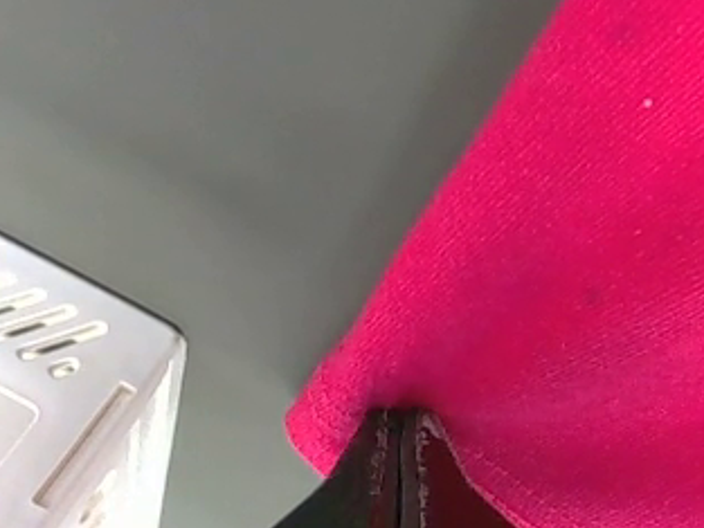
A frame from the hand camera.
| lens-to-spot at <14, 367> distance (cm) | 15.3 |
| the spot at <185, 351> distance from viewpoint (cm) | 16.9 |
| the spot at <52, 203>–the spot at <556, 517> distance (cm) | 10.3 |
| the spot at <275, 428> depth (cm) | 17.6 |
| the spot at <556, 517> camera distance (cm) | 15.1 |
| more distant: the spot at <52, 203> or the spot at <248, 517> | spot at <248, 517> |
